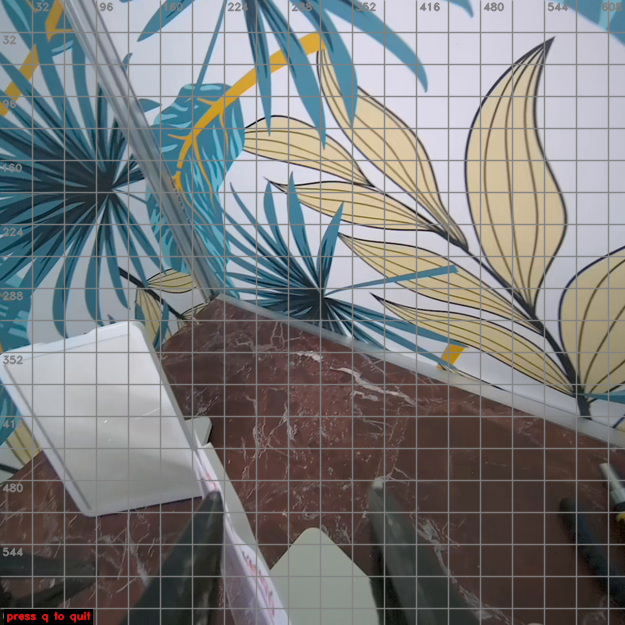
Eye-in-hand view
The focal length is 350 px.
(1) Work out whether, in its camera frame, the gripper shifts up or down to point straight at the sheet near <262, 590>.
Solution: down
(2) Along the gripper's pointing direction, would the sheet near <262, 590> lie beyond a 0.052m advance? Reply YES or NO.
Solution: NO
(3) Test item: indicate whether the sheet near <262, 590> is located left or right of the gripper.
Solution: left
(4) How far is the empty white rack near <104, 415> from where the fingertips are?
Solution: around 0.375m
